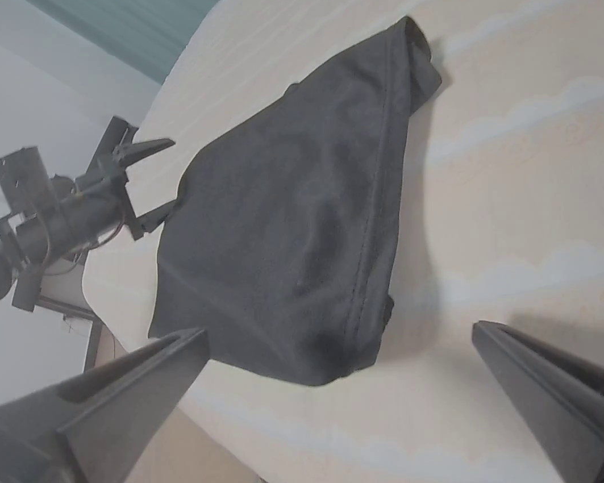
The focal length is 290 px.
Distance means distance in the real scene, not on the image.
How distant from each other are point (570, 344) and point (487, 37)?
17.3 centimetres

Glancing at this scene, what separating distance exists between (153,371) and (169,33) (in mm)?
2428

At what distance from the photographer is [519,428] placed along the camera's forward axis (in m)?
0.087

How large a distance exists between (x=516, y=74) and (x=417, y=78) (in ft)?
0.188

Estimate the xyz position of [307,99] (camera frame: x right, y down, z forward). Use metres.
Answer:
(0.003, -0.110, 0.213)

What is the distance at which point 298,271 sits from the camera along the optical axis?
16.0 cm

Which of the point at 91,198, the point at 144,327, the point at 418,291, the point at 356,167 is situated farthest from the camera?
the point at 144,327

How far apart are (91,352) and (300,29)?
2918mm

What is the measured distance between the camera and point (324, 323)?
138mm

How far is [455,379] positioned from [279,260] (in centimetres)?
11.2

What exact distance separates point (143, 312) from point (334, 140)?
36.0cm

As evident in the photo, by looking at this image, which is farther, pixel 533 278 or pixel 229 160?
pixel 229 160

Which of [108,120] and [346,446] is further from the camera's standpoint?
[108,120]

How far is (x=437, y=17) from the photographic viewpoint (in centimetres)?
16.4

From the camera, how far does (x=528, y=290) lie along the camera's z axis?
99 millimetres

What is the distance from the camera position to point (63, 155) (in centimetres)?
202.9

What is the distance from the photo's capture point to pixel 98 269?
2.439 feet

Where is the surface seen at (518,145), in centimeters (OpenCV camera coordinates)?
(10.2, -4.2, 11.2)

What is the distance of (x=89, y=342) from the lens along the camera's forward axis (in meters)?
2.239

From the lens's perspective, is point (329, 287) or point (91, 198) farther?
point (91, 198)

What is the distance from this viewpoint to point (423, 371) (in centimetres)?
12.2

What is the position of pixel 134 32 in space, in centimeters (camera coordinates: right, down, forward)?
(-132.2, -149.8, 172.5)

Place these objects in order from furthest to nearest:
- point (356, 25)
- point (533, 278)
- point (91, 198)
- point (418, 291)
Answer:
1. point (91, 198)
2. point (356, 25)
3. point (418, 291)
4. point (533, 278)
